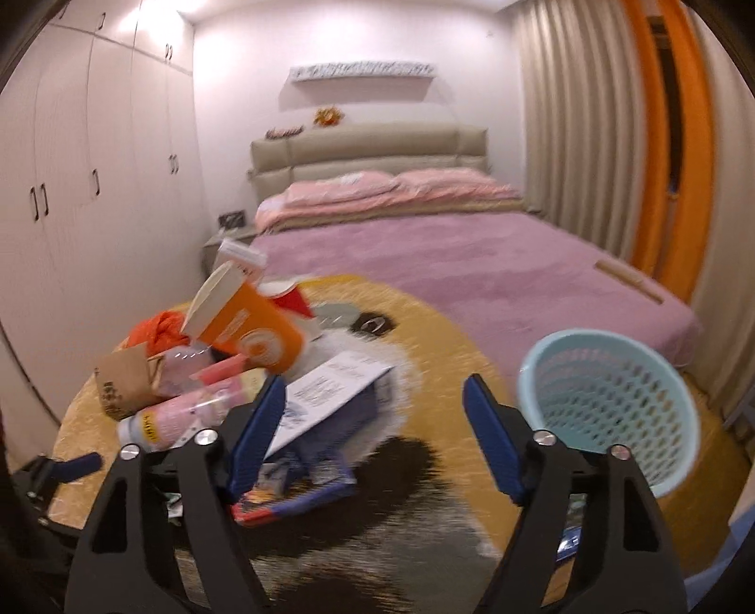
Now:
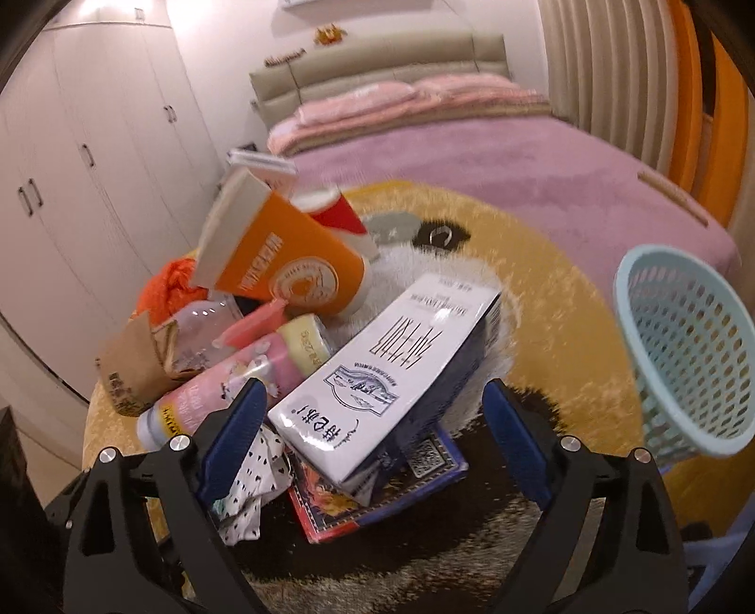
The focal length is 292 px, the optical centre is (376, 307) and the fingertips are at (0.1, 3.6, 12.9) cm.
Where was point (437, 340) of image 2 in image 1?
[339, 392]
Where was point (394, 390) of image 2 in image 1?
[303, 417]
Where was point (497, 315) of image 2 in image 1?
[390, 382]
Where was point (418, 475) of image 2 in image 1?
[319, 482]
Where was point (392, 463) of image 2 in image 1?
[298, 467]
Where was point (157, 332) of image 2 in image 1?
[151, 360]
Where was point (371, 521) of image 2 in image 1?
[286, 513]
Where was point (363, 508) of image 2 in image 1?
[278, 500]
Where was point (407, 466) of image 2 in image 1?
[309, 476]
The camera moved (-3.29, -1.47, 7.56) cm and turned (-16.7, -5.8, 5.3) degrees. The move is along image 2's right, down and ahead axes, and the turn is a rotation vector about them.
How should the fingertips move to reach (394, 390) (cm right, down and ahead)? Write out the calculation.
In image 1: (303, 417)
Lens distortion: too large to triangulate
Depth ≈ 12.3 cm
Right of the camera = (x − centre x) × depth / focal length = (394 − 376) × 12.3 / 292 = 0.8 cm
Down from the camera = (y − centre y) × depth / focal length = (390 − 307) × 12.3 / 292 = 3.5 cm
Offset = (right, down, depth) − fingertips = (0.8, 3.5, 12.3) − (0.1, 3.6, 12.9) = (0.7, -0.1, -0.6) cm
Would closing now pinch that exact spot? yes
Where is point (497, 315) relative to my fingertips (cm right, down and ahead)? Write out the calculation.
In image 1: (390, 382)
Lens distortion: too large to triangulate
Depth ≈ 15.9 cm
Right of the camera ≈ 7.0 cm
Down from the camera ≈ 0.4 cm
Offset = (right, down, depth) − fingertips = (7.0, 0.4, 15.9) − (0.1, 3.6, 12.9) = (6.9, -3.2, 3.0) cm
Would closing now pinch that exact spot? no
